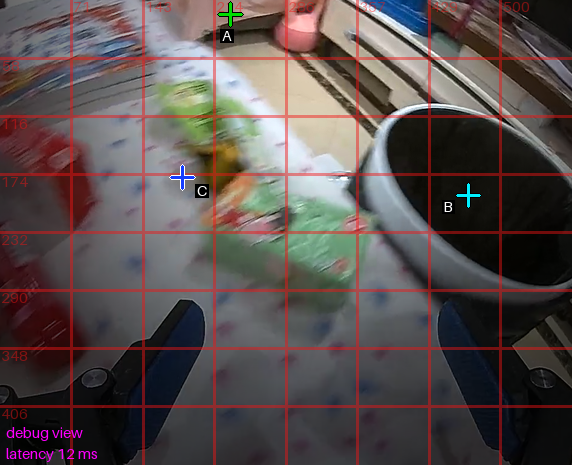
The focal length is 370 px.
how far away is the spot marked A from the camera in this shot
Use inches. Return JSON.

{"value_in": 47.4}

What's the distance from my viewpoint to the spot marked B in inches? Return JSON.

{"value_in": 14.0}

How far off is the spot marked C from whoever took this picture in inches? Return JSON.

{"value_in": 9.6}

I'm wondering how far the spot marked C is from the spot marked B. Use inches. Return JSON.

{"value_in": 11.2}

